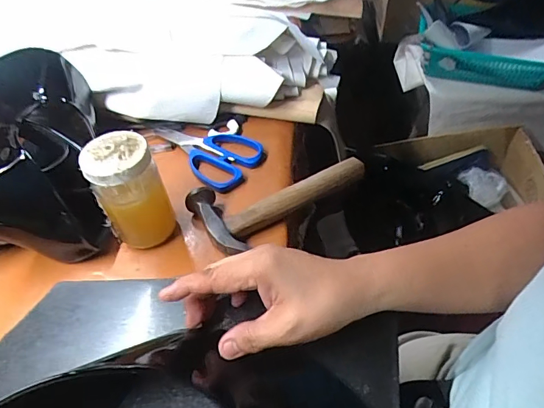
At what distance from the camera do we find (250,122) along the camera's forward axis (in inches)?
21.72

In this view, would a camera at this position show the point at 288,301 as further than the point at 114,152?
No

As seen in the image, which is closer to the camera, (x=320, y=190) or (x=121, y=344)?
(x=121, y=344)

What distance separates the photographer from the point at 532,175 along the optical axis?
0.84m

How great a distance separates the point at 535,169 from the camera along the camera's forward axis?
2.694 feet

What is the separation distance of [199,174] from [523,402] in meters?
0.37

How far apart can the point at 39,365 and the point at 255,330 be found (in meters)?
0.18

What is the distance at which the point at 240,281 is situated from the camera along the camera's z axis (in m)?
0.30

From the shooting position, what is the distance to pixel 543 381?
0.22m

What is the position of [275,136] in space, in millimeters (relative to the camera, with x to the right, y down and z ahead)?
(4, -87, 538)

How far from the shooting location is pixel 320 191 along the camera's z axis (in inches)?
17.54

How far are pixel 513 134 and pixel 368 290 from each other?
74.1 cm

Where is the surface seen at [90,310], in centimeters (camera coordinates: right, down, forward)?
(-15.7, 9.2, 35.9)

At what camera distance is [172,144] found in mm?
525

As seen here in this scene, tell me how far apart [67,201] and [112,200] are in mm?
49

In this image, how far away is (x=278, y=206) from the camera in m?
0.43

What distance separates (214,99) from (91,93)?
14.7 centimetres

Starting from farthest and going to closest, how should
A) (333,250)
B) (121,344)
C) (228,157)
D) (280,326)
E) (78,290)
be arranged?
(333,250) > (228,157) > (78,290) > (121,344) > (280,326)

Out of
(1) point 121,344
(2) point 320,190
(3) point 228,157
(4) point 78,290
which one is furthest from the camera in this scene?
(3) point 228,157

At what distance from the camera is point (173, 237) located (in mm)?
438

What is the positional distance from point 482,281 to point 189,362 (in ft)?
0.78

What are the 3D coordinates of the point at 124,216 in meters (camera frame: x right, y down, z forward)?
(-0.144, 0.012, 0.405)
